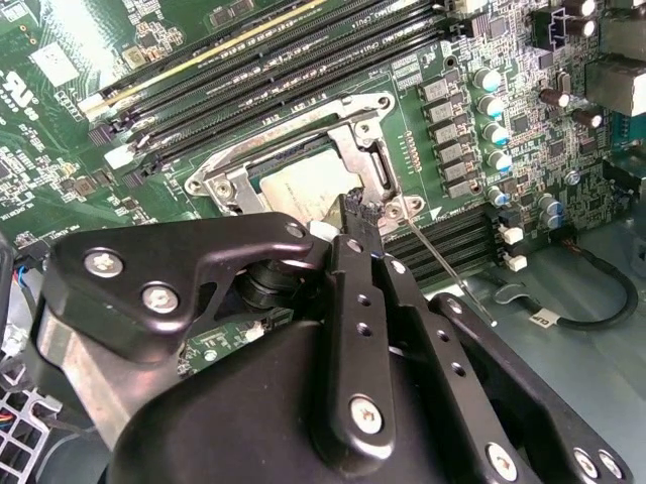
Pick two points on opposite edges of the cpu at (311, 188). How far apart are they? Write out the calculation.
True size ≈ 4.0 cm
Opposite edges: (272, 208), (348, 171)
Size in the image = sqrt((348 - 272)^2 + (208 - 171)^2) = 85 px
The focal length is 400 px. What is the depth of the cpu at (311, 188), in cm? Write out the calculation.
Distance from the camera = focal length * true size / size in the image = 400 * 4.0 / 85 = 18.8 cm
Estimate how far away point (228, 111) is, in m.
0.168
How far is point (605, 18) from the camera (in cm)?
16.4
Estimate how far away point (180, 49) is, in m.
0.156
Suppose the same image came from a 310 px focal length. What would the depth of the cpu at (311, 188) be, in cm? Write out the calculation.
Distance from the camera = focal length * true size / size in the image = 310 * 4.0 / 85 = 14.6 cm
